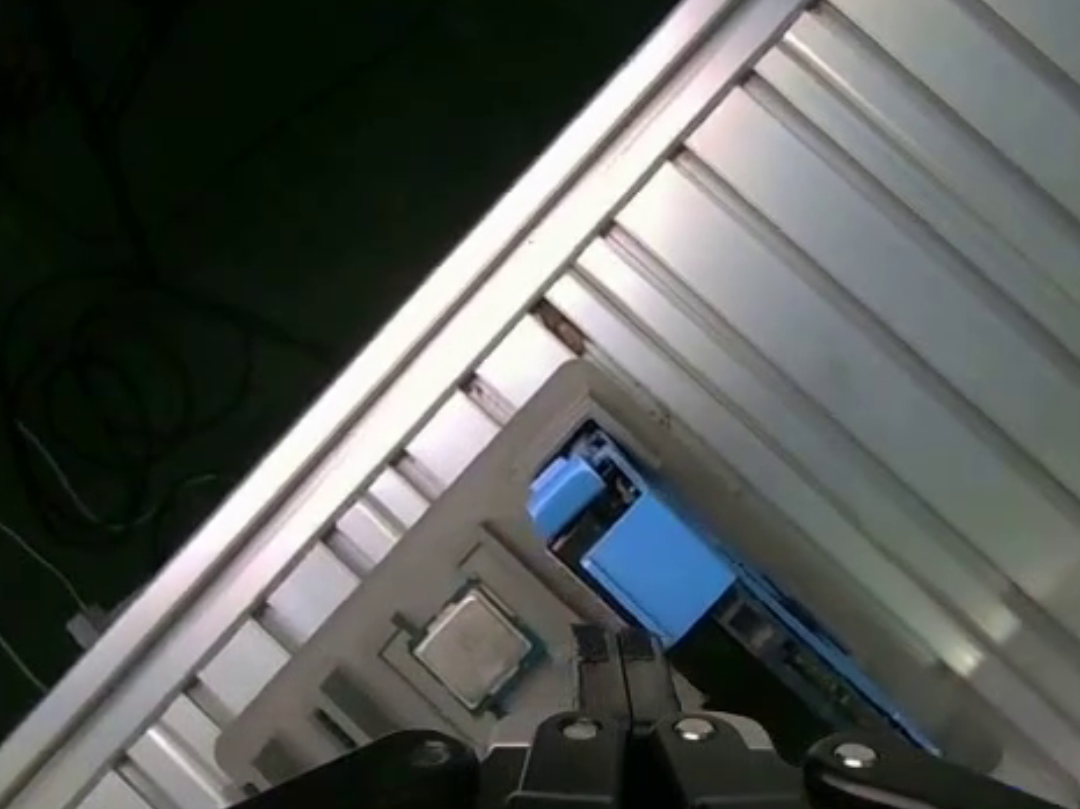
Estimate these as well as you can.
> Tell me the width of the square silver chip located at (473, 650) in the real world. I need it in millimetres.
34 mm
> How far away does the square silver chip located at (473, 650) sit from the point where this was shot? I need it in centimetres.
32.9 cm
